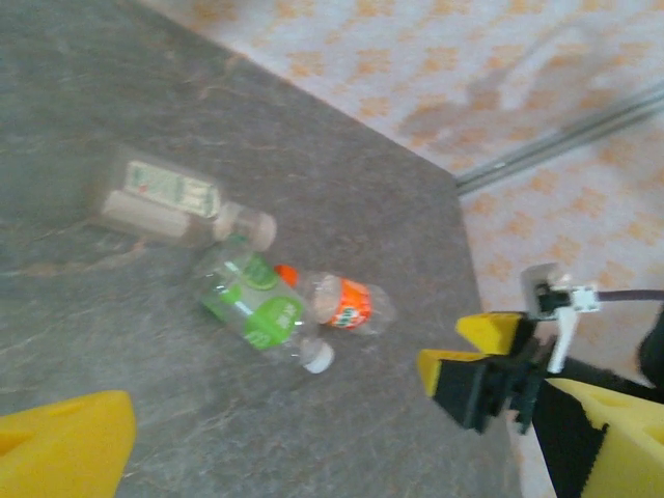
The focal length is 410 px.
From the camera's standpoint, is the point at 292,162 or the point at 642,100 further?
the point at 642,100

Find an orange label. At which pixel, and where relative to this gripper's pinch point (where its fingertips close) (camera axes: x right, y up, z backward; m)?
[349, 303], offset (0.023, -0.023, -0.351)

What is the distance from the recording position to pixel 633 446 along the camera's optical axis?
63 mm

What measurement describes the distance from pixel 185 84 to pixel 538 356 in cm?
43.7

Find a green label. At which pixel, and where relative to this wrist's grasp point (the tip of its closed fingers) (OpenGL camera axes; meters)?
(252,306), offset (-0.066, -0.014, -0.261)

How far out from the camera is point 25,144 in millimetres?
317

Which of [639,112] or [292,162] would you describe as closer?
[292,162]

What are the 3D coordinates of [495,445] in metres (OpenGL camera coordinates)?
(0.280, -0.325, -0.673)

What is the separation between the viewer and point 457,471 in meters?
0.58

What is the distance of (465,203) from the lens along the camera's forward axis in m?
0.91

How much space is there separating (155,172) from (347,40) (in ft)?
1.09

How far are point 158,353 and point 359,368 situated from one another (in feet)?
0.82

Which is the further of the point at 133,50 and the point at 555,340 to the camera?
the point at 133,50

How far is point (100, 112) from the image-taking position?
36.8cm

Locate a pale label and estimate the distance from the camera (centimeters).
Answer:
(166, 197), 32.4 centimeters

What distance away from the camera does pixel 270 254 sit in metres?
0.46

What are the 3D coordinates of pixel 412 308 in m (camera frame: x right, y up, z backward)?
(0.130, -0.089, -0.622)

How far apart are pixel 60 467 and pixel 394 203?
2.083 feet

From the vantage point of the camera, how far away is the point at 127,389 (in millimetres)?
317

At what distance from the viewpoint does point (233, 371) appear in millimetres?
385
